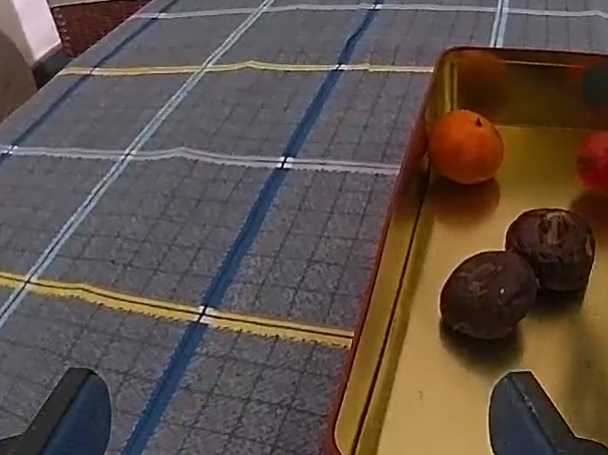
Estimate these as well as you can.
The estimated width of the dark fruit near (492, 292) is 3.1 centimeters.
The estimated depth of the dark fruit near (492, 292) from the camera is 21.1 centimeters.
